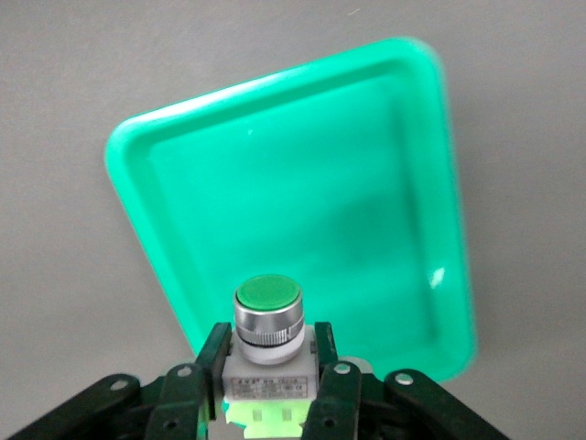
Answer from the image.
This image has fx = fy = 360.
Say which is more distant from the camera: the surface at x=64, y=225 or the green-capped button at x=266, y=343.
The surface at x=64, y=225.
From where this photo was taken, how far away is the surface at x=246, y=114?
~0.289m.
what is distance between the surface at x=64, y=225 and the green-capped button at x=266, y=343
~0.274m.
